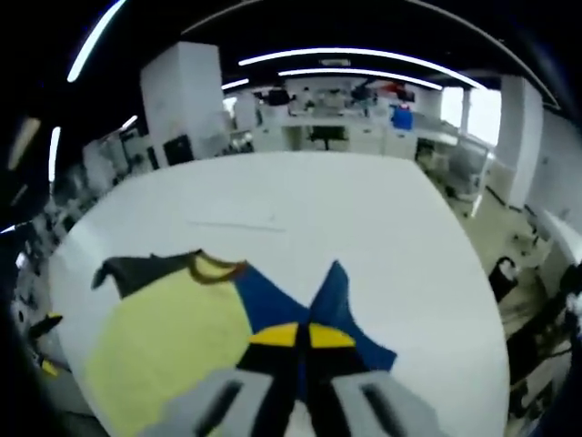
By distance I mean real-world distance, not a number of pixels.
The direct distance between the spot at <385, 119> and the spot at <306, 229> works out to 2.13 m.
distance from the spot at <384, 112> to the spot at <185, 309> is roughly 2.40 m
Going straight from the spot at <316, 344> to the spot at <453, 204> covers 2.52 m.
The range offset of the spot at <306, 229> beyond the spot at <316, 344> is 0.32 m.
The z-distance from the camera to the spot at <385, 119> is 1.75 m.
